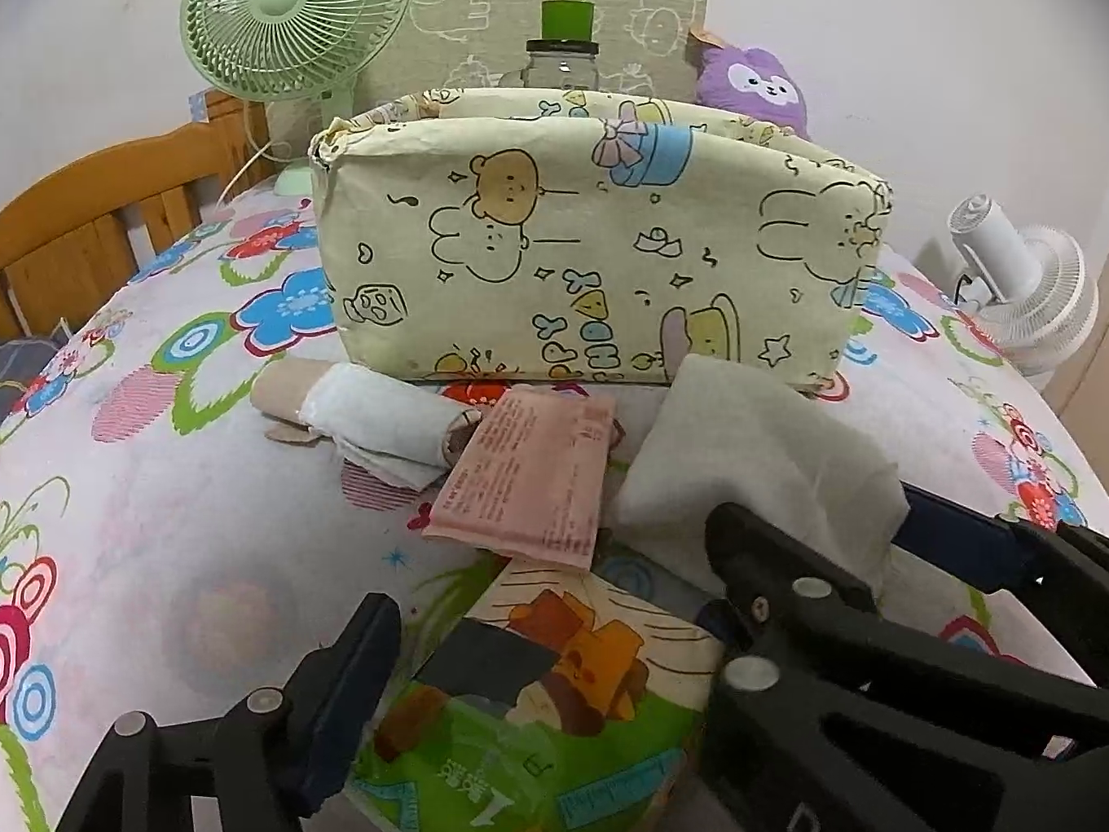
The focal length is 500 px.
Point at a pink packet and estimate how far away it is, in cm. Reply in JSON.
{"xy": [559, 436], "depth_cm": 14.5}
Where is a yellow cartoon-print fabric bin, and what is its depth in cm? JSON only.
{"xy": [504, 234], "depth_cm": 14.2}
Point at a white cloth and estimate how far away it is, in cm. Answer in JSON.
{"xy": [740, 436], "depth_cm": 13.1}
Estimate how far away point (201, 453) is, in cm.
16.4
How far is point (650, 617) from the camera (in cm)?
10.0
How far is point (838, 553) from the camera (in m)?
0.118
